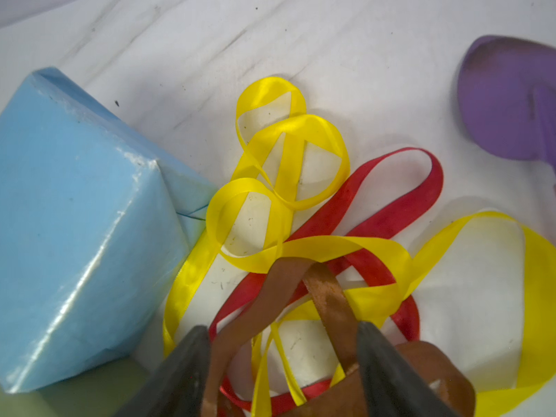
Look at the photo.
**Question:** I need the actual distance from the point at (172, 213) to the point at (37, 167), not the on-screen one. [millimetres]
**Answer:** About 79mm, straight-line.

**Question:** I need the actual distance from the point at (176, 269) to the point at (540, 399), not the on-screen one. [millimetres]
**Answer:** About 237mm, straight-line.

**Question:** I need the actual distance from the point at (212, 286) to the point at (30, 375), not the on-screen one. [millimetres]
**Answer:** About 100mm, straight-line.

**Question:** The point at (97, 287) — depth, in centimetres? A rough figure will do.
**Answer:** 13cm.

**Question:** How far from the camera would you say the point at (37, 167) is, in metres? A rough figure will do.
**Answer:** 0.14m.

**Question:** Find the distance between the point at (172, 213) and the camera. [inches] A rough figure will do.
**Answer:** The depth is 6in.

